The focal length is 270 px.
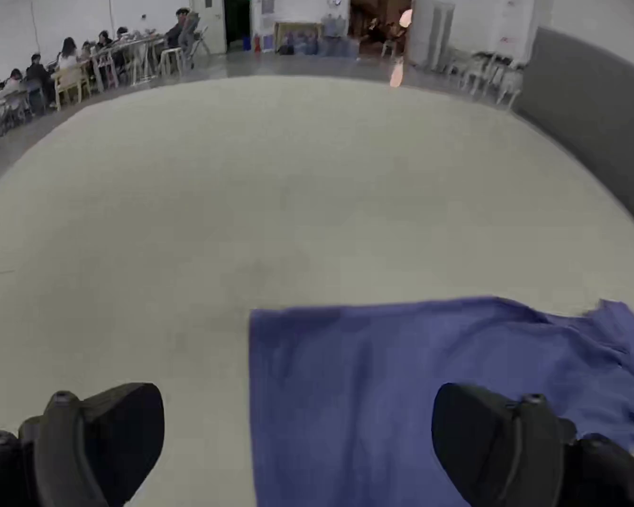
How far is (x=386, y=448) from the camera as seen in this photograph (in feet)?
0.531

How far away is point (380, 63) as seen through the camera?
4.846 metres

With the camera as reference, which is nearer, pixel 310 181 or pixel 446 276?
pixel 446 276

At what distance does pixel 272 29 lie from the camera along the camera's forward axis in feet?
14.853

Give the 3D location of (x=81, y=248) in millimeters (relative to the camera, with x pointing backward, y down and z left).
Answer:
(-261, -8, 303)

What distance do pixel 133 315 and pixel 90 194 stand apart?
0.951ft

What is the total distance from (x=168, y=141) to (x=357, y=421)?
0.561 metres

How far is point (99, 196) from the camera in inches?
13.12

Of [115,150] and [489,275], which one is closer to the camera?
[489,275]

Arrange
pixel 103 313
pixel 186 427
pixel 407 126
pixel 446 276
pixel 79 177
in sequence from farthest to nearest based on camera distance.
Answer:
pixel 407 126, pixel 79 177, pixel 446 276, pixel 103 313, pixel 186 427

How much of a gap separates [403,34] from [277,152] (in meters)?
7.929

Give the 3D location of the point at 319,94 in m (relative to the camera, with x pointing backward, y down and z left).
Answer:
(-0.706, -0.466, -0.014)

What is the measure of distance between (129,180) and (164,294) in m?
0.263

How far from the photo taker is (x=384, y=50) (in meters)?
5.801

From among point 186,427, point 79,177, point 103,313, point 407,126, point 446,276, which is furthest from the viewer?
point 407,126

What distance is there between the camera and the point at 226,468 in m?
0.141

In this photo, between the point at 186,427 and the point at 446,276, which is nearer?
the point at 186,427

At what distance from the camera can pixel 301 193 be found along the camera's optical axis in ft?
1.167

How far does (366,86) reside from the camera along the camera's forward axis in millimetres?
845

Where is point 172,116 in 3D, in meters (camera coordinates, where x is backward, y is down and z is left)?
(-0.570, -0.357, 0.363)

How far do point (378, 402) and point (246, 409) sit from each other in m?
0.100

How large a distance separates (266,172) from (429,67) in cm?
675.8

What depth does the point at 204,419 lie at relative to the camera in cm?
16.3
